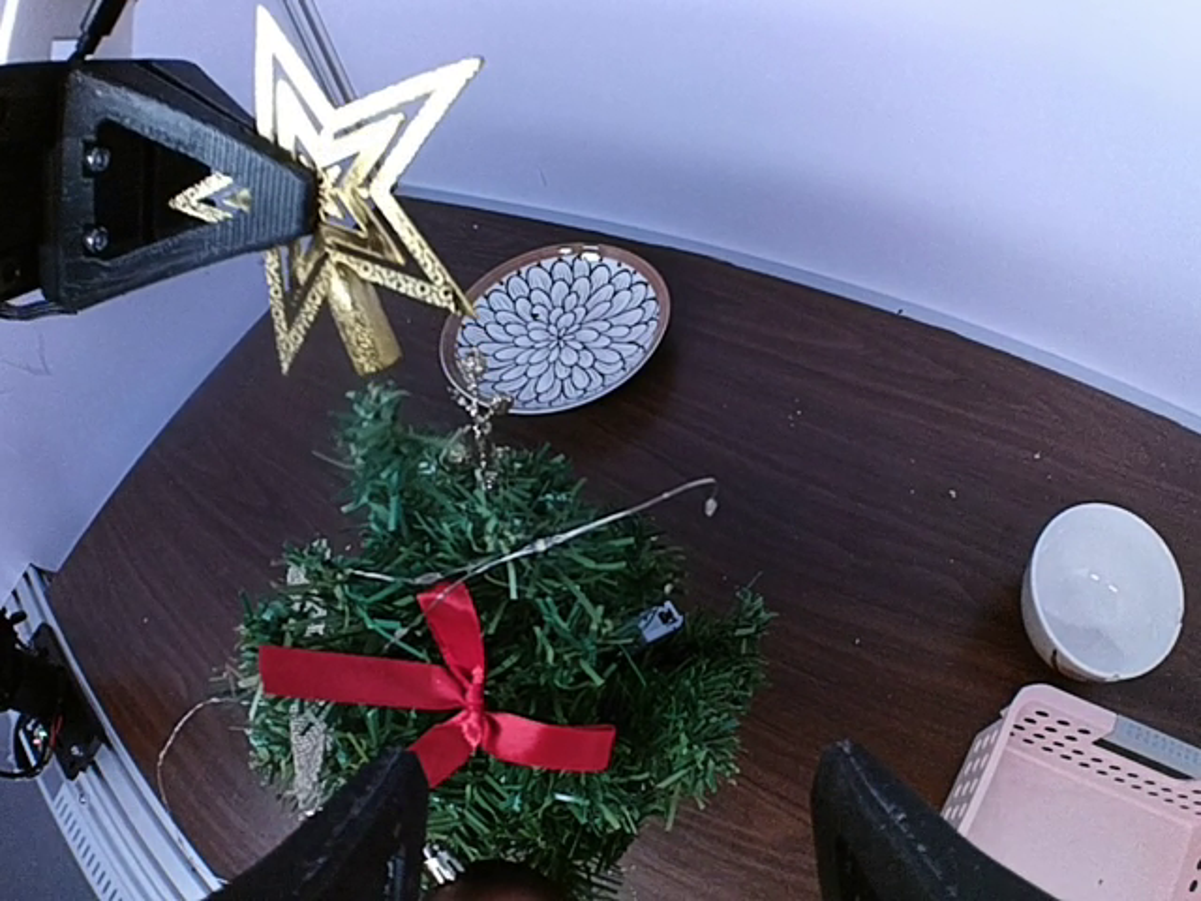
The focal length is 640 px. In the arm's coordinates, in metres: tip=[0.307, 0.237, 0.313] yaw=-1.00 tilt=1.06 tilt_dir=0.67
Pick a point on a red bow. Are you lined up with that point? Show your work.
Red bow: at (293, 674)
Where the gripper would land if it went straight down: (712, 834)
Offset right in the image ≈ -0.075 m
Offset up in the image ≈ 0.023 m
Image right, in the arm's axes = (cos(yaw), sin(yaw)) = (cos(-1.00), sin(-1.00)) = (0.540, -0.841)
Image up, in the arm's axes = (-sin(yaw), cos(yaw)) = (0.841, 0.540)
Move = offset right × image right + offset up × image up = -0.075 × (0.540, -0.841) + 0.023 × (0.841, 0.540) = (-0.021, 0.075) m
Target = tip + move = (0.307, 0.237) + (-0.021, 0.075) = (0.286, 0.312) m
Length of the move = √((-0.021)² + 0.075²) = 0.078 m
Lined up (within 0.02 m)? 0.078 ≥ 0.02, so no
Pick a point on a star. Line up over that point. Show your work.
Star: at (361, 145)
Where the gripper would land if it went straight down: (712, 834)
Offset right in the image ≈ -0.045 m
Offset up in the image ≈ 0.115 m
Image right, in the arm's axes = (cos(yaw), sin(yaw)) = (cos(-1.00), sin(-1.00)) = (0.540, -0.841)
Image up, in the arm's axes = (-sin(yaw), cos(yaw)) = (0.841, 0.540)
Move = offset right × image right + offset up × image up = -0.045 × (0.540, -0.841) + 0.115 × (0.841, 0.540) = (0.072, 0.100) m
Target = tip + move = (0.307, 0.237) + (0.072, 0.100) = (0.379, 0.337) m
Length of the move = √(0.072² + 0.100²) = 0.123 m
Lined up already (within 0.02 m)? 0.123 ≥ 0.02, so no
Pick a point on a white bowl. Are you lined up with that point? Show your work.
White bowl: at (1102, 592)
Where the gripper would land if it went straight down: (712, 834)
Offset right in the image ≈ 0.281 m
Offset up in the image ≈ 0.106 m
Image right, in the arm's axes = (cos(yaw), sin(yaw)) = (cos(-1.00), sin(-1.00)) = (0.540, -0.841)
Image up, in the arm's axes = (-sin(yaw), cos(yaw)) = (0.841, 0.540)
Move = offset right × image right + offset up × image up = 0.281 × (0.540, -0.841) + 0.106 × (0.841, 0.540) = (0.241, -0.179) m
Target = tip + move = (0.307, 0.237) + (0.241, -0.179) = (0.548, 0.058) m
Length of the move = √(0.241² + (-0.179)²) = 0.300 m
Lined up (within 0.02 m)? 0.300 ≥ 0.02, so no
